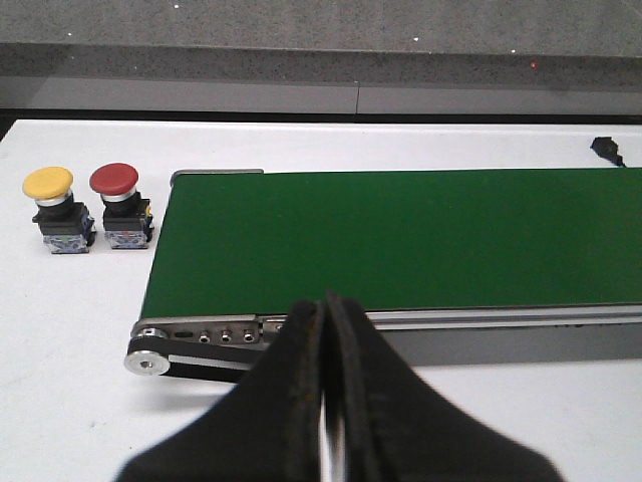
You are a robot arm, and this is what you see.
Would you say pixel <112, 118> or pixel <419, 309> is farther from the camera?
Probably pixel <112, 118>.
What is the distance between pixel <20, 79> and pixel <112, 118>, measured point to point? (Unit: cm)
Just about 10.5cm.
Tell me by how much pixel <20, 79> is farther from the camera than pixel <561, 207>. (Unit: cm)
Around 16.0cm, I think.
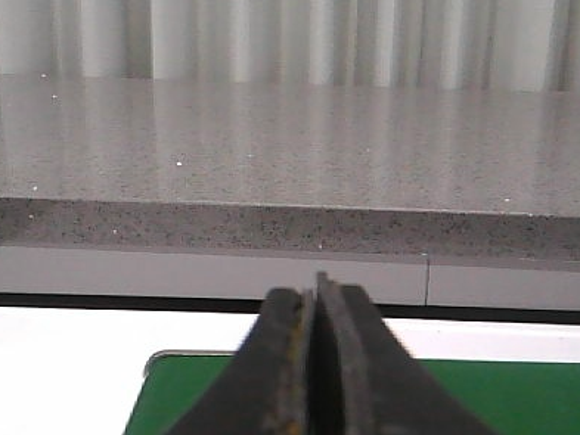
Would you say pixel <419, 385> or pixel <275, 294> is farther from the camera?
Probably pixel <275, 294>.
What is the distance between pixel <419, 385> and pixel <275, 294>, measured point to point? (Unit: cm)
Just about 3.6cm.
Tell me by how much pixel <5, 72> is farther from the camera than pixel <197, 378>. (Unit: cm)
Around 77.9cm, I think.
